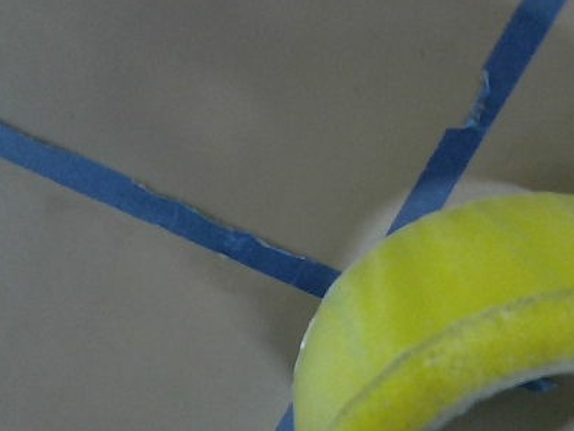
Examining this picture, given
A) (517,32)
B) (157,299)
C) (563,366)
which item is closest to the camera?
(563,366)

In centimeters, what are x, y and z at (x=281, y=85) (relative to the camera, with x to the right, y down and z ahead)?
(-0.1, -3.3, 17.2)

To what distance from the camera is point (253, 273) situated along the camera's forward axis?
19.1cm

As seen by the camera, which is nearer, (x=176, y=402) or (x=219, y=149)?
(x=219, y=149)

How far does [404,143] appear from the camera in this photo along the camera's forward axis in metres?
0.177

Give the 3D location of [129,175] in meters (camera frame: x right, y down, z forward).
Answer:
(-0.042, -0.011, 0.181)

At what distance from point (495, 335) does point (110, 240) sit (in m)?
0.113

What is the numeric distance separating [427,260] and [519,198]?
32 millimetres

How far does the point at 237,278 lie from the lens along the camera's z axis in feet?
0.627

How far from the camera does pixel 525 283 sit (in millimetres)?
119

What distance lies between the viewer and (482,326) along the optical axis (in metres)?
0.115

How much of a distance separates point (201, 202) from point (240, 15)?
0.164 feet

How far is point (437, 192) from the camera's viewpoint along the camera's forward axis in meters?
0.182

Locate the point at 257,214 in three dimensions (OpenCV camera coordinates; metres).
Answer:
(-0.008, 0.000, 0.184)

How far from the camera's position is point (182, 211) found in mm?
184

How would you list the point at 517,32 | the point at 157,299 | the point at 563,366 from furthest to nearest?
1. the point at 157,299
2. the point at 517,32
3. the point at 563,366

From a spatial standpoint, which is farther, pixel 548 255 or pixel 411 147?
pixel 411 147

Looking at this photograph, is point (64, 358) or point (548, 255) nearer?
point (548, 255)

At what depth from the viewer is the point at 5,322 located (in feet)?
0.644

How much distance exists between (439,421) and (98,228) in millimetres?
109

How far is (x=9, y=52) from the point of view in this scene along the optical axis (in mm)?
170

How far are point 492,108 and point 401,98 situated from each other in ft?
0.078

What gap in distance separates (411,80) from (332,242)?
0.049 metres
